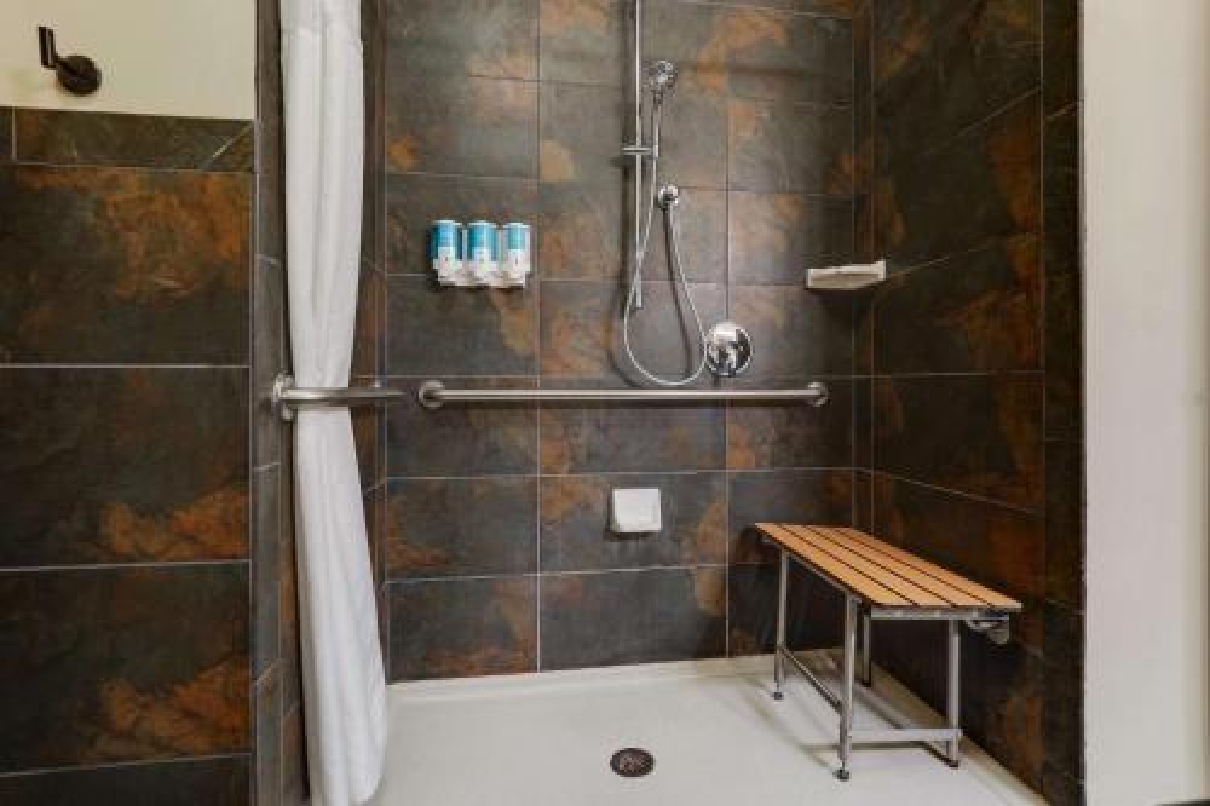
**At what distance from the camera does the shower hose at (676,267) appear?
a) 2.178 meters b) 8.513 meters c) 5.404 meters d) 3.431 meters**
a

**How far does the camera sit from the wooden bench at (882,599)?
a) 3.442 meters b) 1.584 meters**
b

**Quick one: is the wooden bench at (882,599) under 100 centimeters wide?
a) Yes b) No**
a

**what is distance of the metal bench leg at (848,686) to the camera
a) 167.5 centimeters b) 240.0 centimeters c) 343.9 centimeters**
a

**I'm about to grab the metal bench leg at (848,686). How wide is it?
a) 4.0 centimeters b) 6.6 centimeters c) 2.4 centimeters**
c

